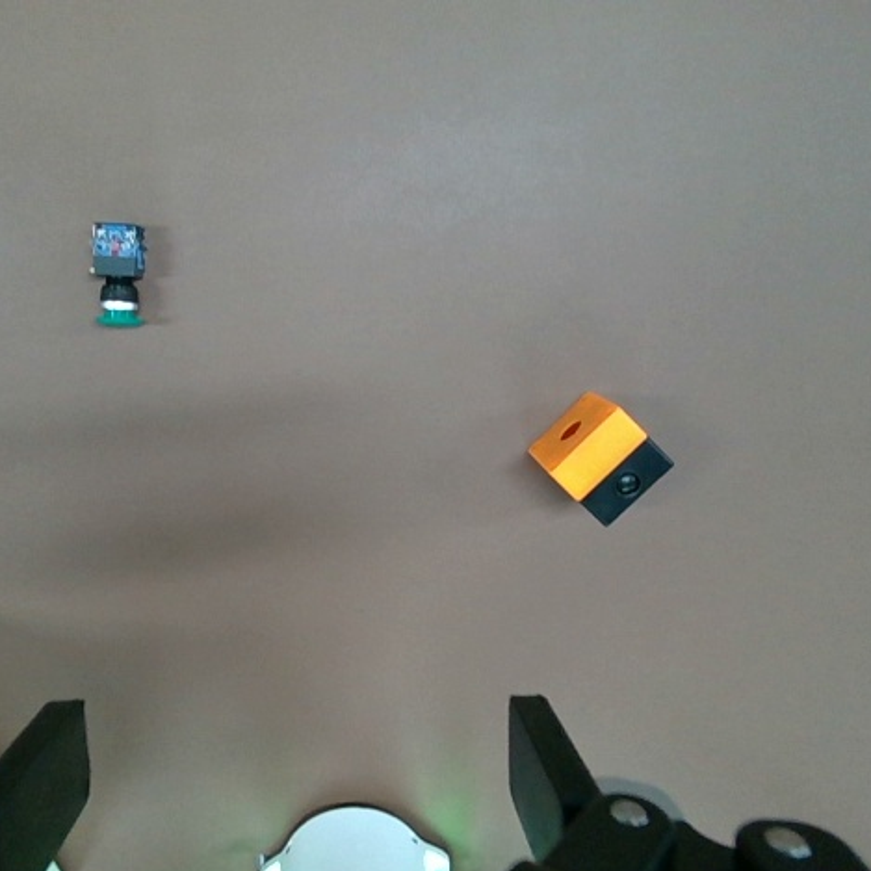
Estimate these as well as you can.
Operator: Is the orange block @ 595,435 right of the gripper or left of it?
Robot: Right for the orange block @ 595,435.
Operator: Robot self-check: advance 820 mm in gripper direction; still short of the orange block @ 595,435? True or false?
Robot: false
